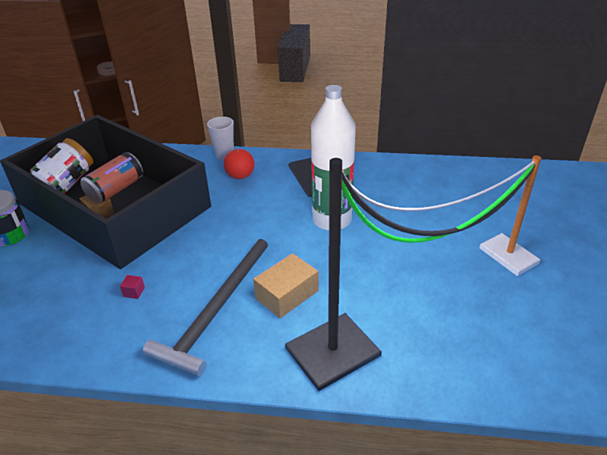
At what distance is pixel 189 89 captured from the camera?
2699 mm

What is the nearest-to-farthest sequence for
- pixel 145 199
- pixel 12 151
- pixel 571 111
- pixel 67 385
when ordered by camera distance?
pixel 67 385 < pixel 145 199 < pixel 12 151 < pixel 571 111

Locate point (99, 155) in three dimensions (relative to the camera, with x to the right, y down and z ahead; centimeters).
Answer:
(-52.5, -18.5, 142.6)

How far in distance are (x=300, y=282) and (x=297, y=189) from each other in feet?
1.208

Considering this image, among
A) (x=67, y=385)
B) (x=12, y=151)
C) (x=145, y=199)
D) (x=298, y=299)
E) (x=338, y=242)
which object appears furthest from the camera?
(x=12, y=151)

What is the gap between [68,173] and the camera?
1186 millimetres

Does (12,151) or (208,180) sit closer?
(208,180)

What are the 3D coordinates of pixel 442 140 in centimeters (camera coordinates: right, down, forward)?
(54.6, -34.1, 217.2)

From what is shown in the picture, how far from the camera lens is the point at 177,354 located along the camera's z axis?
922mm

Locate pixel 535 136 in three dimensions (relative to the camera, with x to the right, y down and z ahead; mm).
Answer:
(885, -349, 2113)

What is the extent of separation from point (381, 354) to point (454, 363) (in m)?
0.122

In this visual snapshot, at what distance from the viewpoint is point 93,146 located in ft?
4.594

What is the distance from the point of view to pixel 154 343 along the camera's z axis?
0.943 meters

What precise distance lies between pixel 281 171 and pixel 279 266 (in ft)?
1.327

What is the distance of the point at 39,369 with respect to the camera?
93.7 centimetres

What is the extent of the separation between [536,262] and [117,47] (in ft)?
6.160

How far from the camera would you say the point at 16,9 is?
6.937ft

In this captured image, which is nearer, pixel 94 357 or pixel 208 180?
pixel 94 357

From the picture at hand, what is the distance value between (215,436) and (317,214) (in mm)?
825

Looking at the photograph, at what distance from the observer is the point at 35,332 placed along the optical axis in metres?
1.000

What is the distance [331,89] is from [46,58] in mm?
1672

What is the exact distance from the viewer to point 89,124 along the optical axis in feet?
4.480

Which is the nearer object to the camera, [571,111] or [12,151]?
[12,151]
